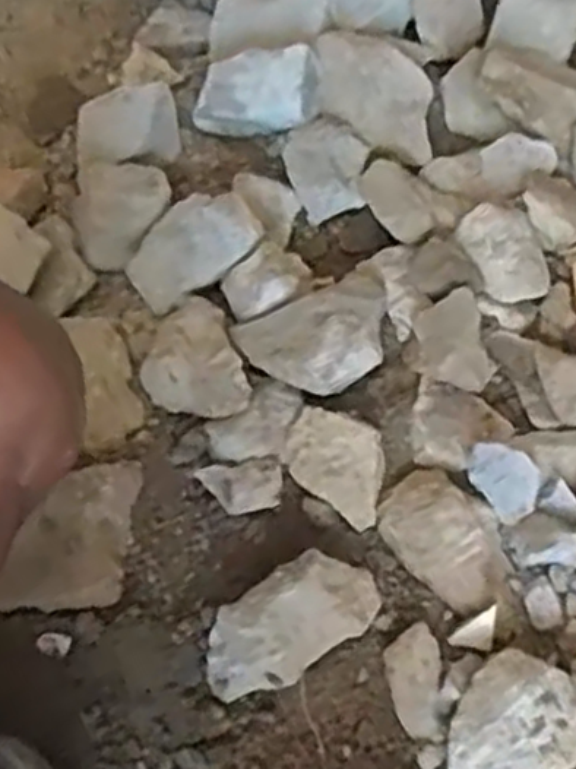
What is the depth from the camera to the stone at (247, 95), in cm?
89.9
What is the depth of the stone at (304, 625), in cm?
64.0
